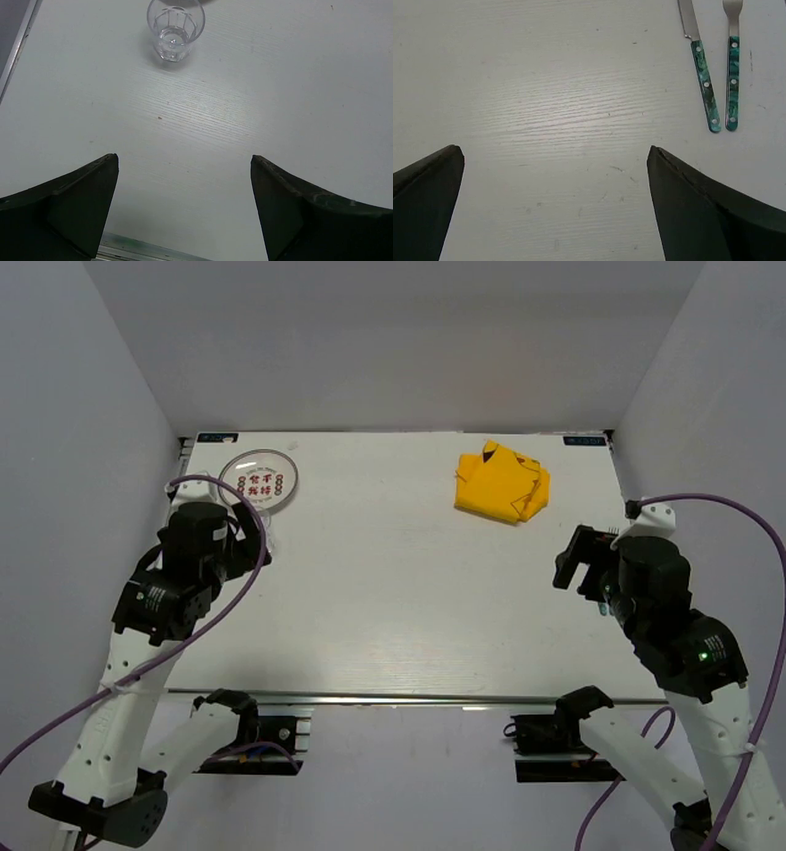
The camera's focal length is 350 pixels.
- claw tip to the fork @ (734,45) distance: 36 centimeters
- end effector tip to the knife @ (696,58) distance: 34 centimeters
